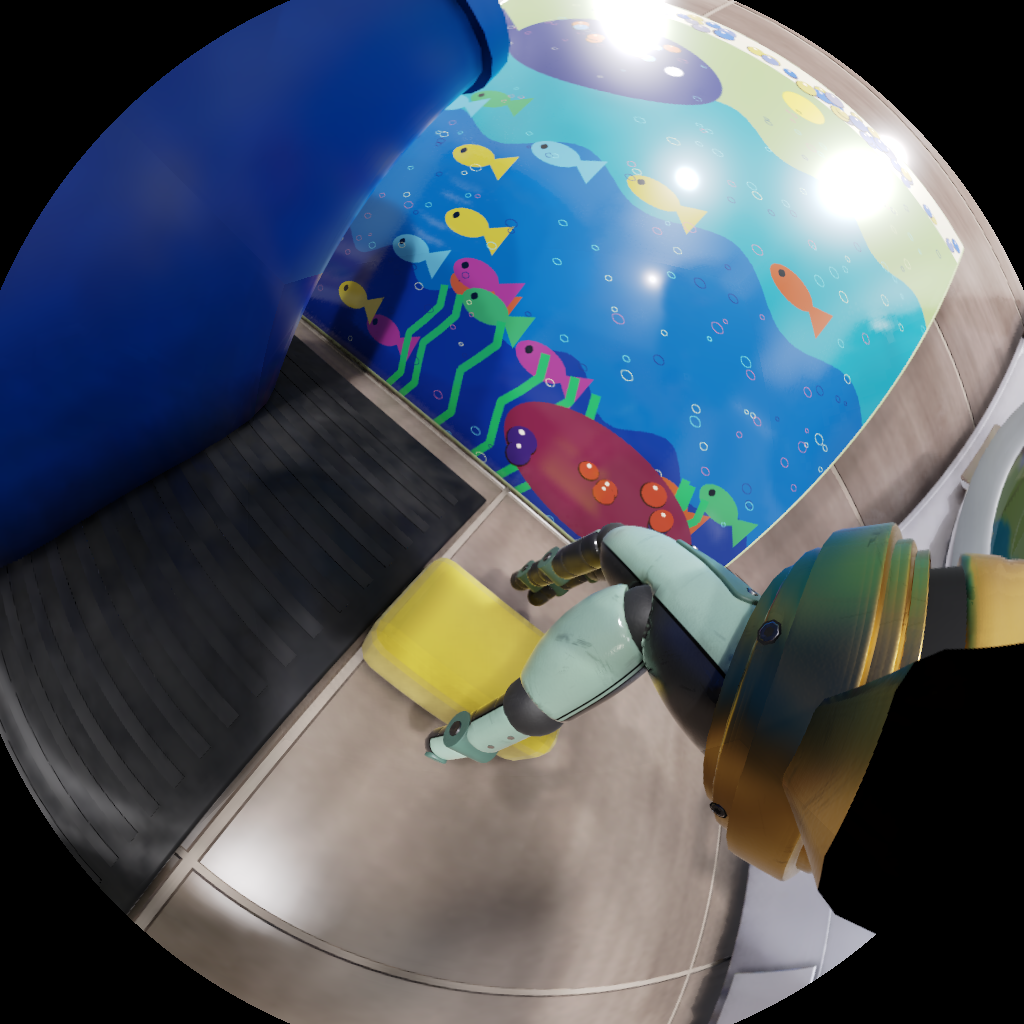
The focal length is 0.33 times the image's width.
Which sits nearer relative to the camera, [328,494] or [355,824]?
[355,824]

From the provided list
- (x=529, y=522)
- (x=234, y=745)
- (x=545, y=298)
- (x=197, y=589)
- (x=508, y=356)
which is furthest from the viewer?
(x=529, y=522)

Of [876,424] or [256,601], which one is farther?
[876,424]

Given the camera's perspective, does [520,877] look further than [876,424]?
No

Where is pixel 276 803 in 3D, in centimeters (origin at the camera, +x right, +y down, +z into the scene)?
(-9.3, 11.5, 7.3)

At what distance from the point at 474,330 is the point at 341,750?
0.978 feet

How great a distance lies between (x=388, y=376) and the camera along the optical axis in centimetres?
29.4

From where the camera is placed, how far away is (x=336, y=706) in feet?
0.39

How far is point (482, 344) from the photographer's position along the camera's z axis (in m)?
0.26

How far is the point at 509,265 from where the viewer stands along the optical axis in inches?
8.77

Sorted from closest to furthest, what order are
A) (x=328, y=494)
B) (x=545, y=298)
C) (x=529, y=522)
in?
(x=328, y=494) < (x=545, y=298) < (x=529, y=522)

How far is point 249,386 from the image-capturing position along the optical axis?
150mm

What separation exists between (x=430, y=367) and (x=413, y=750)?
28.8 centimetres

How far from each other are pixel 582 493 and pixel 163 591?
0.30 metres

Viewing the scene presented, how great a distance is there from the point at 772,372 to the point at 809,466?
0.289 ft

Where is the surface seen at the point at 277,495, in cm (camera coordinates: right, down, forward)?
(-13.4, -0.9, 16.0)

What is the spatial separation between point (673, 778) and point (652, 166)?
48.7cm

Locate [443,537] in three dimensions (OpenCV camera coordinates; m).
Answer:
(-0.045, 0.017, 0.219)

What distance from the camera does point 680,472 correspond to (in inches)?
9.87

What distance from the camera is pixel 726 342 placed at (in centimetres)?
19.8

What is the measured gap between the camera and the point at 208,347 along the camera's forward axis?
0.319 ft

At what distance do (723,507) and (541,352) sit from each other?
0.20m

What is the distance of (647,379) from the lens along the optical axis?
0.23 metres
